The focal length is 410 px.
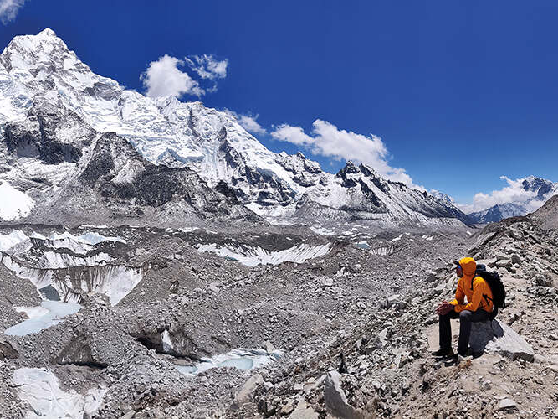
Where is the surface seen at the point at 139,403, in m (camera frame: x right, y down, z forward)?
(-6.47, 8.98, 18.99)

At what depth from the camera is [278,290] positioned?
36.1 m

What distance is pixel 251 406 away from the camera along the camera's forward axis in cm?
1271

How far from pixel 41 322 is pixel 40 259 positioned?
1062 inches

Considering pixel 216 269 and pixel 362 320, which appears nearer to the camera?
pixel 362 320

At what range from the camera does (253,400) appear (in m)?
13.7

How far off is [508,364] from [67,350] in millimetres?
25419

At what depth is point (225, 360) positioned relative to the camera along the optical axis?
25.0 meters

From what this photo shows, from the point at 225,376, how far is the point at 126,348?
6.89 metres

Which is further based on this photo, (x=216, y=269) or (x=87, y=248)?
(x=87, y=248)

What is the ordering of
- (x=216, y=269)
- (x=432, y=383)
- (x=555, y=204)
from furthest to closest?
1. (x=555, y=204)
2. (x=216, y=269)
3. (x=432, y=383)

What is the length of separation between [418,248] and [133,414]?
2023 inches

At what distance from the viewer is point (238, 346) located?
26.4 m

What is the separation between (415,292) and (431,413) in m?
12.2

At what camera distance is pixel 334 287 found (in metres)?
34.9

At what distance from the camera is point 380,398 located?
8.45 metres

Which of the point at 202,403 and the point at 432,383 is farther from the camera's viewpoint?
the point at 202,403

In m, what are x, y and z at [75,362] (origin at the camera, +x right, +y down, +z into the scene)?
(-12.16, 9.15, 24.58)

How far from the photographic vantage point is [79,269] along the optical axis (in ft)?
154

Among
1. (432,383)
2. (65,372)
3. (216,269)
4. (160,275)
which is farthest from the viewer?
(216,269)

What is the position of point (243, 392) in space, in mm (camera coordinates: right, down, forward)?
(-1334, 6797, 15180)

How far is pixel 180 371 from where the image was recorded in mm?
23260

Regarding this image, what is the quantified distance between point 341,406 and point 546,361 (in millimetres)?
4074
